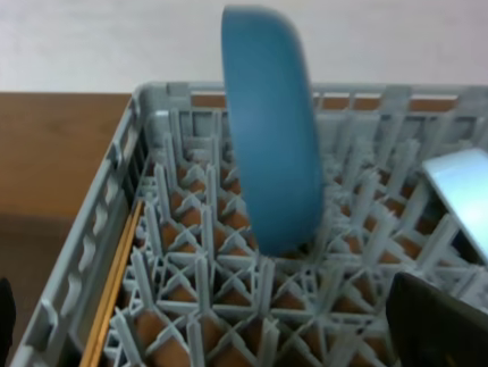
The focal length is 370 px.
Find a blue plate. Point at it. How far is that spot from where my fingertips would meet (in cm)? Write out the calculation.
Where the fingertips would meet: at (199, 307), depth: about 9.5 cm
Blue plate: at (266, 72), depth: about 22.0 cm
Ahead = object depth - fingertip depth = 22.0 - 9.5 = 12.5 cm
Right of the fingertips: about 3.9 cm
Down from the fingertips: about -9.4 cm
Distance = sqrt(ahead^2 + right^2 + down^2) = sqrt(12.5^2 + 3.9^2 + (-9.4)^2) = 16.1 cm
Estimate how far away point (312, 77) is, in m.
0.619
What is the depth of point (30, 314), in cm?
35.4
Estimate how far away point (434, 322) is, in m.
0.075
